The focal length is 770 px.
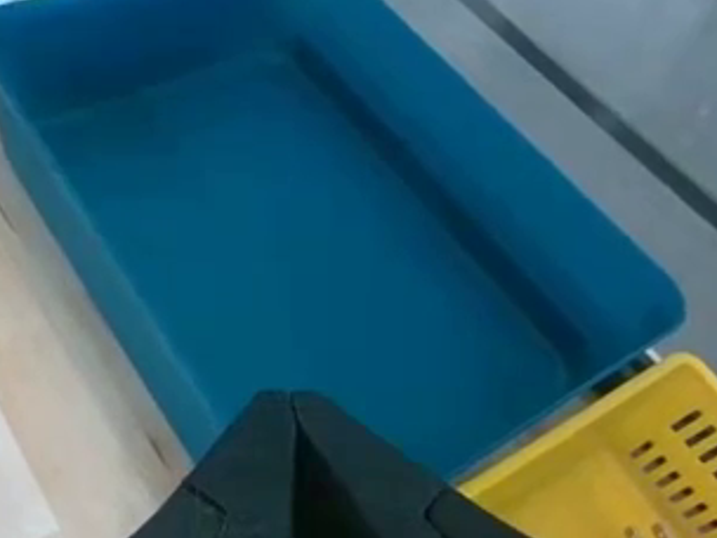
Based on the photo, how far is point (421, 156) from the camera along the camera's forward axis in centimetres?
38.7

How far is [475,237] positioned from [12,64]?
0.748 feet

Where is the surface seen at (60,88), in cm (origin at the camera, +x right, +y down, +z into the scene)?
(-14.2, -8.7, 34.9)

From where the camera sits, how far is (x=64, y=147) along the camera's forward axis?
13.89 inches

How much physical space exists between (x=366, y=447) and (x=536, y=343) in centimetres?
28.9

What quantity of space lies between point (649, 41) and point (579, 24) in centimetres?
19.1

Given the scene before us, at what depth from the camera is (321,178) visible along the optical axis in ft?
1.266

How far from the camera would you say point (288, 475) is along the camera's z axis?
77 mm

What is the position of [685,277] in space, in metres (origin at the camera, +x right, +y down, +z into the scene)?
(0.642, 0.018, 1.671)

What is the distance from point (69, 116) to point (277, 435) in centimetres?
32.1

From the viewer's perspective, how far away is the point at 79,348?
295mm

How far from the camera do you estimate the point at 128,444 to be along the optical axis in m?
0.279

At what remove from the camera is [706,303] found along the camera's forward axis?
5.404 ft

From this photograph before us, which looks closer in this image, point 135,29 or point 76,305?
point 76,305

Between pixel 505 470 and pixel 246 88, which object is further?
pixel 246 88

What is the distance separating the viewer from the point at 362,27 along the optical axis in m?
0.385

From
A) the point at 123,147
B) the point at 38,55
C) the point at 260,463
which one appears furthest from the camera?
the point at 123,147

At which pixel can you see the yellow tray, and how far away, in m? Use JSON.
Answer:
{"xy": [699, 477], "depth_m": 0.313}
